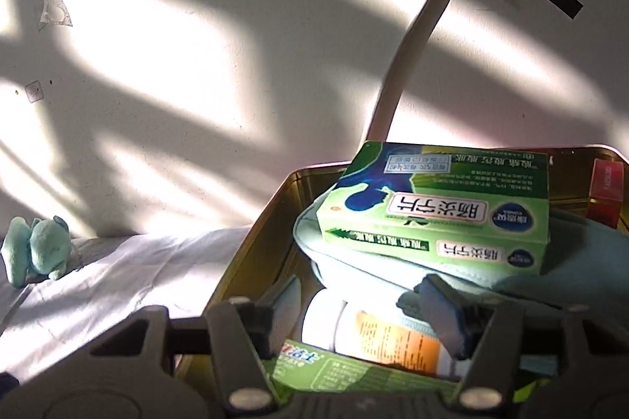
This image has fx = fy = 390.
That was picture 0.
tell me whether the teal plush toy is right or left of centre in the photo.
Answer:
left
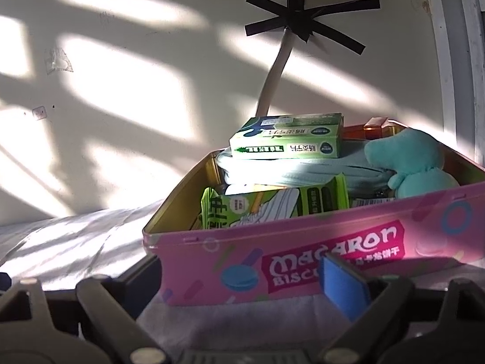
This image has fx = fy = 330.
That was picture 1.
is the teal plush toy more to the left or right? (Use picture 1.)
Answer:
right
